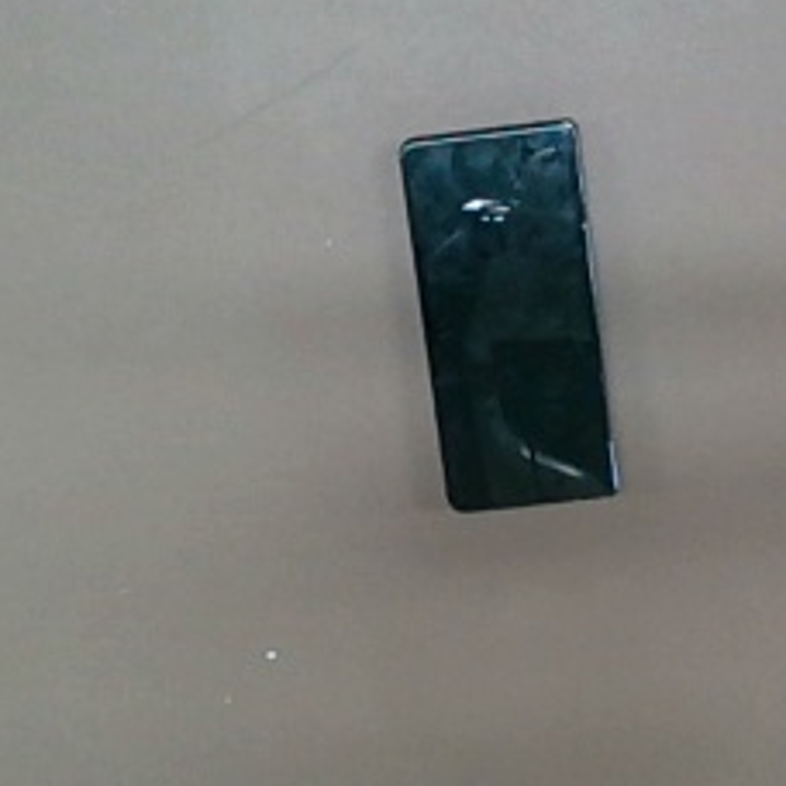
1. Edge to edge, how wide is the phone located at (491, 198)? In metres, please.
~0.071 metres
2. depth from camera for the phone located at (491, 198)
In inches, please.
~21.3 inches
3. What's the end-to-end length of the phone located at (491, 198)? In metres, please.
~0.159 metres
